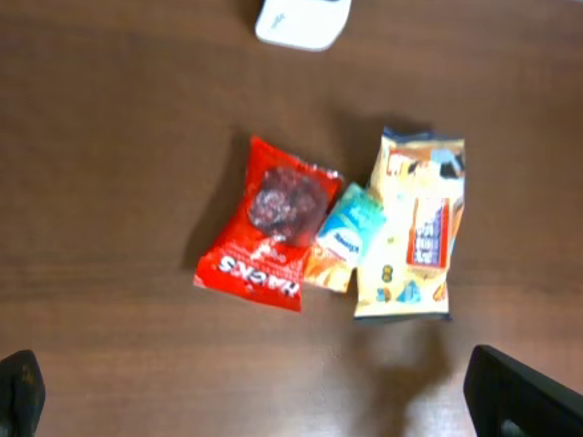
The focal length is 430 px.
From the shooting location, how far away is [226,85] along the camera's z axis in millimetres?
471

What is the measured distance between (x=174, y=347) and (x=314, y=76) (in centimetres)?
34.1

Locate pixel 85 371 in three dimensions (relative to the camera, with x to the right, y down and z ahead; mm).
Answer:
(-202, 150, 406)

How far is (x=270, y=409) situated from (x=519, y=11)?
0.624 meters

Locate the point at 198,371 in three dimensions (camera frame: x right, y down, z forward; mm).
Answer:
(-98, 160, 444)

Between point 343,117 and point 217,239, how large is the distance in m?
0.213

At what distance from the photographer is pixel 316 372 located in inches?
19.34

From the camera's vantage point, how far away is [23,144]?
0.396 m

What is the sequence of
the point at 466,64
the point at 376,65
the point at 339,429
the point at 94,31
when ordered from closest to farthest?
the point at 94,31, the point at 339,429, the point at 376,65, the point at 466,64

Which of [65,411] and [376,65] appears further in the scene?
[376,65]

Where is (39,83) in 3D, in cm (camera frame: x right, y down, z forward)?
(-24.8, -13.3, 40.4)

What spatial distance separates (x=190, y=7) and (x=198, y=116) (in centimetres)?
12.0

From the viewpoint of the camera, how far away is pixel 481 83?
0.594m

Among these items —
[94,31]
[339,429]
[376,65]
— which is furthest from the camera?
[376,65]

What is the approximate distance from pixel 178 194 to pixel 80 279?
0.129m

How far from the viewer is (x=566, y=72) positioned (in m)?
0.649

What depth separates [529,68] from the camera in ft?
2.050

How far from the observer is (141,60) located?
0.440 metres

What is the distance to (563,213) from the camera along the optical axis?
0.633m

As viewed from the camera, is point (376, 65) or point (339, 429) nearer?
point (339, 429)

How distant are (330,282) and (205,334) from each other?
14.4cm

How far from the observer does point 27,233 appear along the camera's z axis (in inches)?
15.50

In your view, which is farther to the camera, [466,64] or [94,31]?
[466,64]
